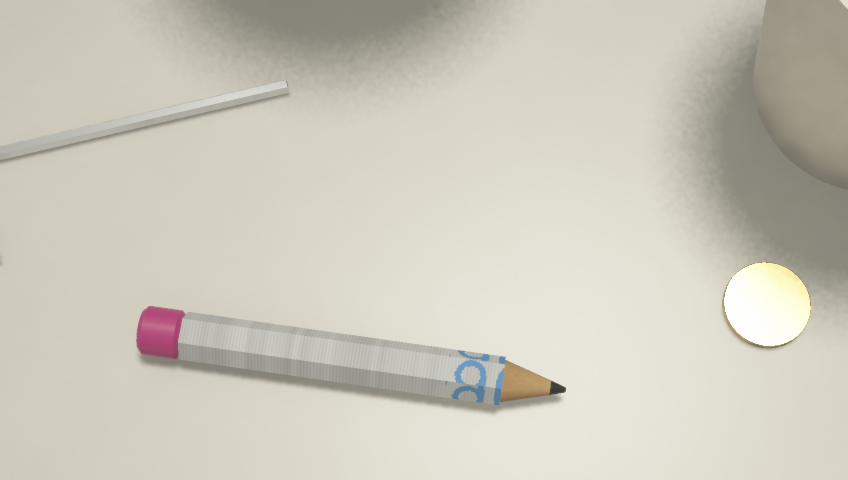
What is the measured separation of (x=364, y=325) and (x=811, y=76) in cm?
10.8

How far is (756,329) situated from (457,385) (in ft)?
0.217

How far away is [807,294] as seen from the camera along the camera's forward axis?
340mm

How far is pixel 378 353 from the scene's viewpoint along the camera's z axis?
12.97 inches

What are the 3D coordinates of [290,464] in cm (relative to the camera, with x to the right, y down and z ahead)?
(-2.8, 4.8, 33.3)

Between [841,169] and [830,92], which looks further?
[841,169]

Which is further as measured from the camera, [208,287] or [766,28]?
[208,287]

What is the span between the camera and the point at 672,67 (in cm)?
35.8

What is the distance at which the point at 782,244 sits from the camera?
34.6 centimetres

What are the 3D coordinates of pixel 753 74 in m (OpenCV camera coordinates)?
(0.075, -0.038, 0.357)

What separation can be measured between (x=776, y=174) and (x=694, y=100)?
0.081 ft

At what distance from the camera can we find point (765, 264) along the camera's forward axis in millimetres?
342

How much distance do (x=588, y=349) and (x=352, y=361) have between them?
0.169 feet

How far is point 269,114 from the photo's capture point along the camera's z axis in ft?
1.167

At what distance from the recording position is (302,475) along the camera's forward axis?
0.332m

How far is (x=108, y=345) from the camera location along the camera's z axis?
0.341 meters

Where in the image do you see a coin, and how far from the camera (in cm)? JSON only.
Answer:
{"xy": [766, 305], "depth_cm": 34.0}

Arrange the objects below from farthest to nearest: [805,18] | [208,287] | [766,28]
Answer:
[208,287] → [766,28] → [805,18]
